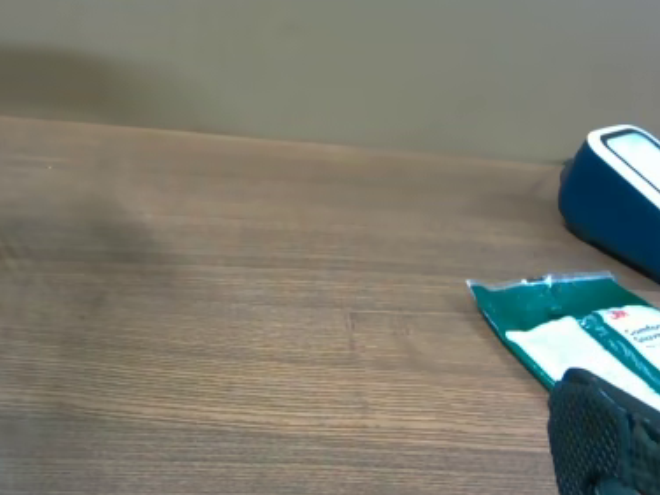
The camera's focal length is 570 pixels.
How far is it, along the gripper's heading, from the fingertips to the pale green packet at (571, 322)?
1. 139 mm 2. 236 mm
2
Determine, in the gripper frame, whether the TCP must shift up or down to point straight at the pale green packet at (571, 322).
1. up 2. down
2
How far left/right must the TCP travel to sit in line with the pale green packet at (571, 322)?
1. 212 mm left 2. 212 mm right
2
